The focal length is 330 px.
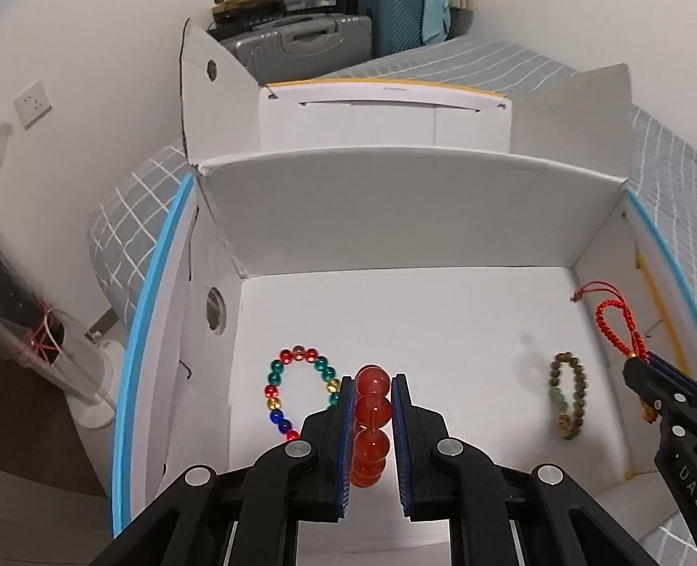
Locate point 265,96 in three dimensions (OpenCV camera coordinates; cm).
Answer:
(-11.2, -24.7, 36.8)

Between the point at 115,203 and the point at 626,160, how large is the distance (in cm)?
60.8

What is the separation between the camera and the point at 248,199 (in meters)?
0.211

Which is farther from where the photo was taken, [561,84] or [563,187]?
[561,84]

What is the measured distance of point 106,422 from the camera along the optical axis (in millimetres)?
690

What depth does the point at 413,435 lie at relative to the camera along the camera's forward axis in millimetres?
76

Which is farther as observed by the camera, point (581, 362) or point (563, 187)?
point (581, 362)

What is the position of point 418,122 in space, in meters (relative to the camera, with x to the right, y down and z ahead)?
(0.088, -0.213, 0.386)

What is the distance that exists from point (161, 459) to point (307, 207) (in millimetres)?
180

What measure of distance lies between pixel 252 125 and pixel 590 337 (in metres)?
0.426

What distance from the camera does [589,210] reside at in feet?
0.714

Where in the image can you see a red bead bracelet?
[370, 429]

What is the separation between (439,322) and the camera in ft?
0.829

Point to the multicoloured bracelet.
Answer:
(298, 387)

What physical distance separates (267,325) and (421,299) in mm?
127

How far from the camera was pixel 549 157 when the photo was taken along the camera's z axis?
0.306m

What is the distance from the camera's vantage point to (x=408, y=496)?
0.059m

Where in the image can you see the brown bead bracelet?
[568,395]

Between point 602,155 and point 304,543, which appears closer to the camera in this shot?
point 304,543

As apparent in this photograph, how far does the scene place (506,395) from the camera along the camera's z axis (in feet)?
0.705

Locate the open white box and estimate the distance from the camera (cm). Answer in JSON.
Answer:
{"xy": [412, 212], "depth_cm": 23.0}
